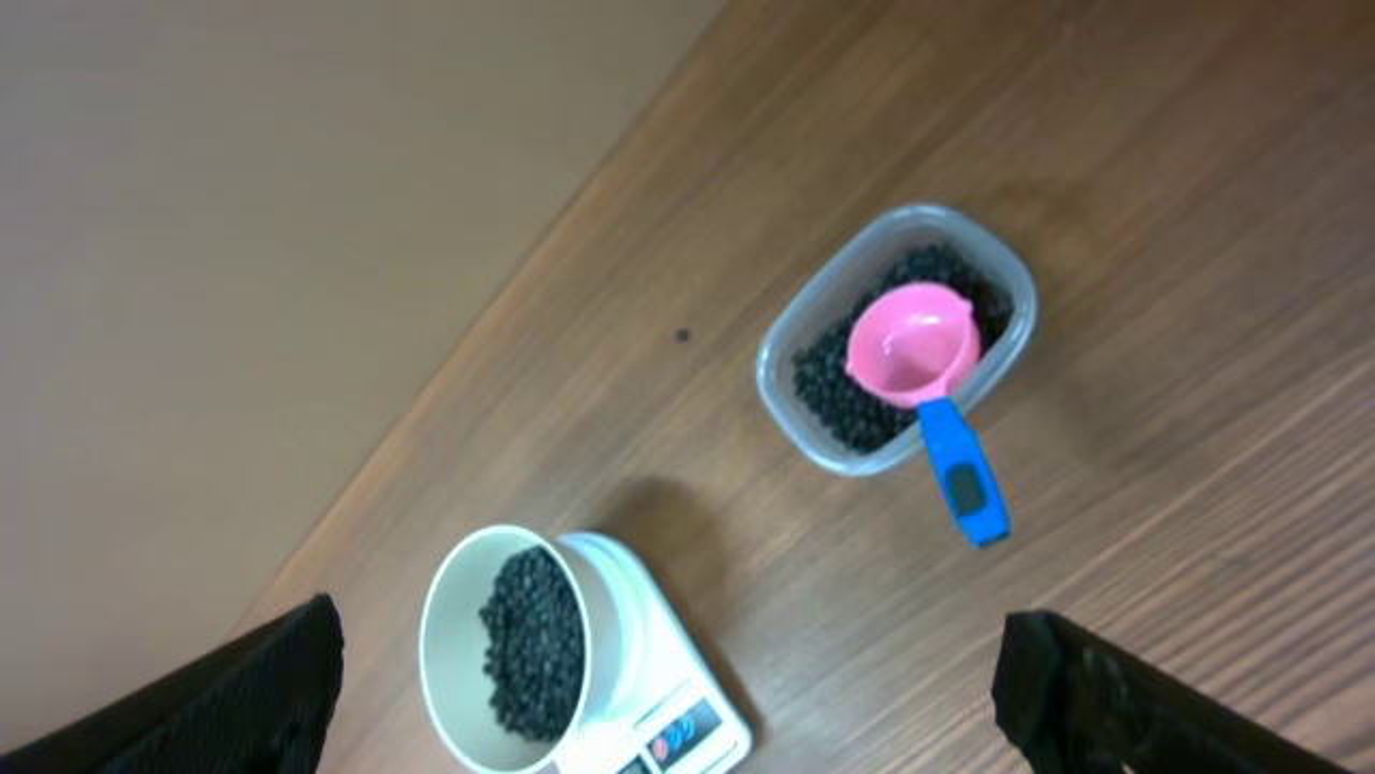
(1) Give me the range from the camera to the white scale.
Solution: 49.3 centimeters.
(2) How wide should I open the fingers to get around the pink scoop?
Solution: 7.5 centimeters.
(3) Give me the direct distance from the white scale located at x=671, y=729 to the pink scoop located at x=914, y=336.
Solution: 32.0 centimeters.
